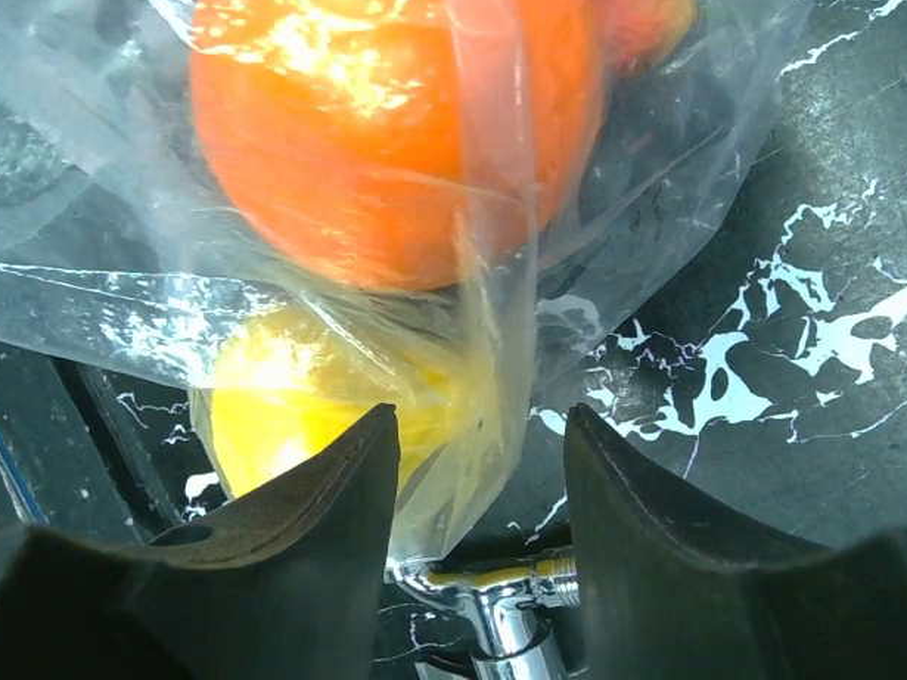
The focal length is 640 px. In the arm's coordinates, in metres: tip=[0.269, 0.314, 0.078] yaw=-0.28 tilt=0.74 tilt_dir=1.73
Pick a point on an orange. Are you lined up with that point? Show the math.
Orange: at (341, 96)
Going straight down, the gripper lands at: (546, 354)
Offset right in the image ≈ -0.011 m
Offset up in the image ≈ 0.066 m
Image right, in the arm's axes = (cos(yaw), sin(yaw)) = (cos(-0.28), sin(-0.28)) = (0.961, -0.276)
Image up, in the arm's axes = (-sin(yaw), cos(yaw)) = (0.276, 0.961)
Move = offset right × image right + offset up × image up = -0.011 × (0.961, -0.276) + 0.066 × (0.276, 0.961) = (0.008, 0.066) m
New position = tip + move = (0.269, 0.314) + (0.008, 0.066) = (0.277, 0.380) m
Length of the move = √(0.008² + 0.066²) = 0.066 m
Lined up (within 0.02 m)? 0.066 ≥ 0.02, so no
